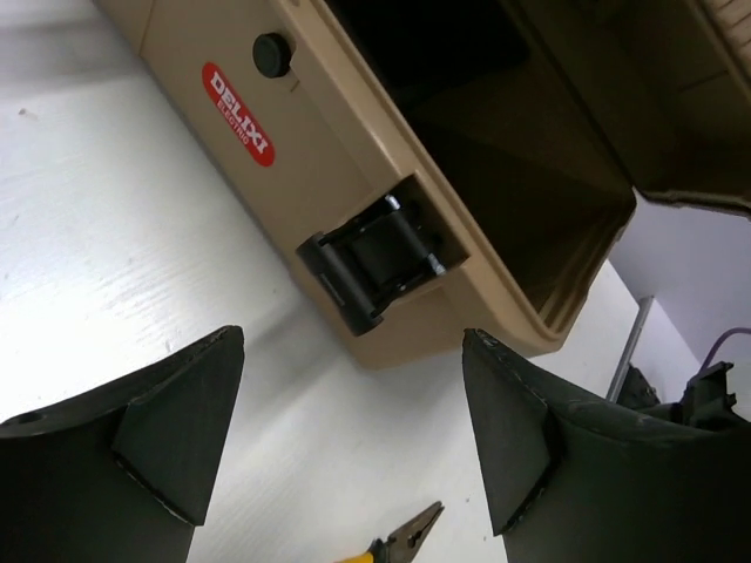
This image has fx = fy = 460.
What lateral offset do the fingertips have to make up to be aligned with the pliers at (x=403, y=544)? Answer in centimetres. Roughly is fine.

Maybe 3 centimetres right.

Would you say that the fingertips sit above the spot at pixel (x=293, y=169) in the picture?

No.

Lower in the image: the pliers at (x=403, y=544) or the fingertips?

In the image, the pliers at (x=403, y=544) appears lower than the fingertips.

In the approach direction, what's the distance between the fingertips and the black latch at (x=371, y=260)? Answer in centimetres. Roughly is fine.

6 centimetres from the fingertips.

